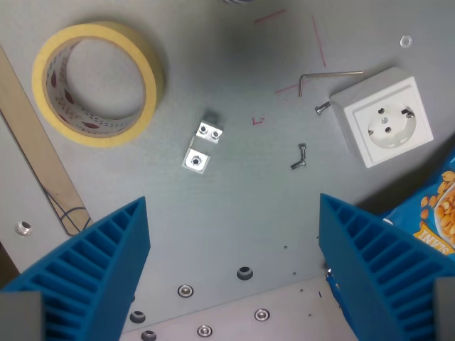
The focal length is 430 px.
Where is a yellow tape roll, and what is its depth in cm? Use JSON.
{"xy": [96, 82], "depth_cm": 39.0}
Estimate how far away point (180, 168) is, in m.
0.424
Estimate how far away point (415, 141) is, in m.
0.367
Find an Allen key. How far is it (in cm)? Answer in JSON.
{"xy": [323, 75], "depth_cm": 39.2}
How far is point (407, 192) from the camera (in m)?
0.440
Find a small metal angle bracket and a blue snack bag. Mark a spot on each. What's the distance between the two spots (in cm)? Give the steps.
Small metal angle bracket: pixel (202, 148), depth ≈ 39.1 cm
Blue snack bag: pixel (437, 213), depth ≈ 40.3 cm
Offset in the image plane ≈ 22.6 cm
Depth offset = 40.3 - 39.1 = 1.2 cm
Total distance = sqrt(offset in the image plane^2 + depth offset^2) = sqrt(22.6^2 + 1.2^2) = 22.6 cm
